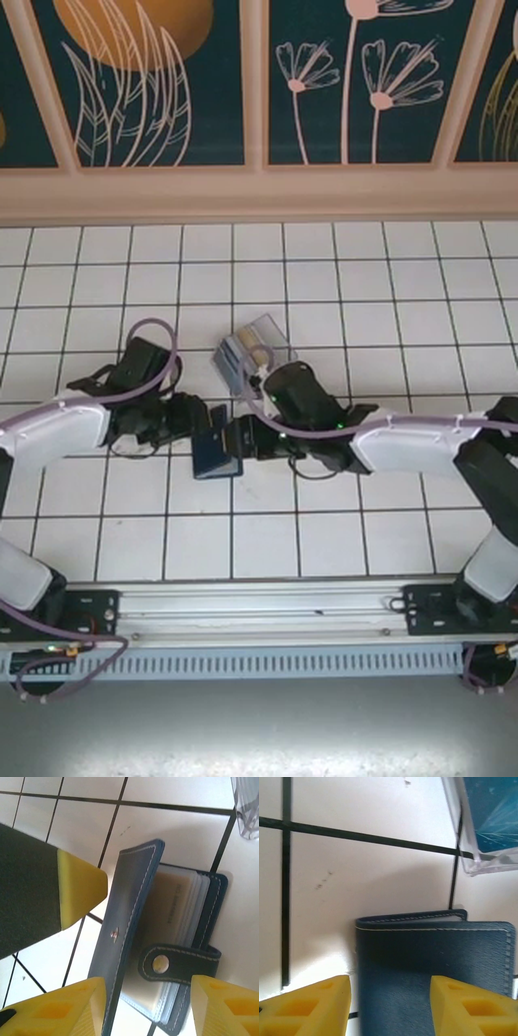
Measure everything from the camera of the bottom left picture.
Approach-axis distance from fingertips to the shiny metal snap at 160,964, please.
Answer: 15 millimetres along the approach axis.
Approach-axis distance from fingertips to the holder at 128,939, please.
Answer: 9 millimetres along the approach axis.
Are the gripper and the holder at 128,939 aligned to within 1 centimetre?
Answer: no
